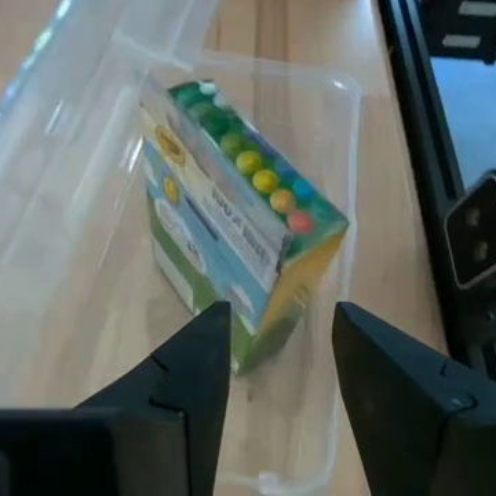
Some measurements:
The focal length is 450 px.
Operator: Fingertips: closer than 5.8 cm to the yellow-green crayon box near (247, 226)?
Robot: yes
